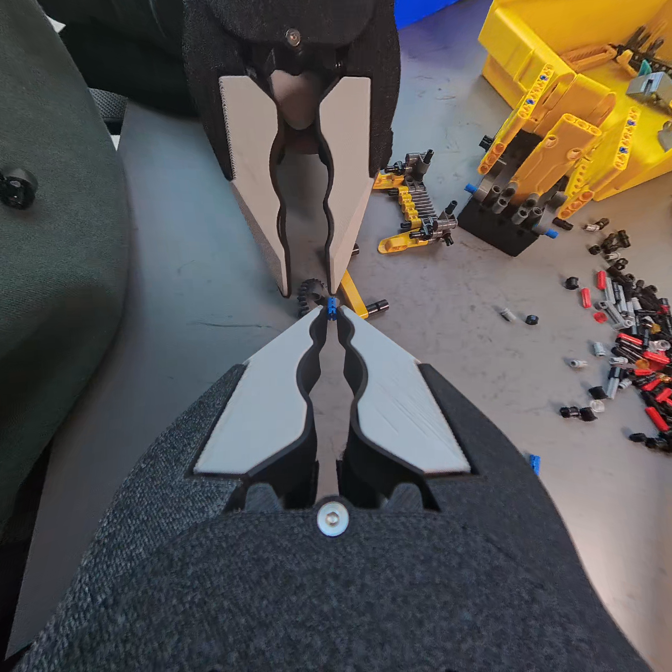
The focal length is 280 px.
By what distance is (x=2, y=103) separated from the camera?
14.1 cm

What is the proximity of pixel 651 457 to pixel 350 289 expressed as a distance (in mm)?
227

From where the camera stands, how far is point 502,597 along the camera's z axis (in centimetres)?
4.3

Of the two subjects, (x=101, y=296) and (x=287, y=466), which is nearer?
(x=287, y=466)

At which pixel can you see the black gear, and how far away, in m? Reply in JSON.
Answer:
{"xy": [309, 294], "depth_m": 0.188}

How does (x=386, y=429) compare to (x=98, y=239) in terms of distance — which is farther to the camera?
(x=98, y=239)

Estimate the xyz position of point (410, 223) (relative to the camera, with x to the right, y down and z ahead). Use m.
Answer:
(0.058, -0.087, 0.217)

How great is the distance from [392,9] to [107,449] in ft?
0.82

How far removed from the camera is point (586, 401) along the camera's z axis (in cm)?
19.4

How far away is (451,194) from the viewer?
24.2 cm

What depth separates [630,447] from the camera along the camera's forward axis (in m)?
0.19

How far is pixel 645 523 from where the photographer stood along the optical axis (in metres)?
0.17

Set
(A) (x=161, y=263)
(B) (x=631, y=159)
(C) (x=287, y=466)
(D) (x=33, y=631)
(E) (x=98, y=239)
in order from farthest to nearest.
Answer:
1. (B) (x=631, y=159)
2. (A) (x=161, y=263)
3. (E) (x=98, y=239)
4. (D) (x=33, y=631)
5. (C) (x=287, y=466)

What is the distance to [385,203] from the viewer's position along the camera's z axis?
229 millimetres

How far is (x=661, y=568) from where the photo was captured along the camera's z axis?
0.539 ft

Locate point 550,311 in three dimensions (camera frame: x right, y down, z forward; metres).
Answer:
(0.163, -0.019, 0.215)

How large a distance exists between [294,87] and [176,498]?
0.19m

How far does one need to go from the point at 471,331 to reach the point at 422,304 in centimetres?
3.9
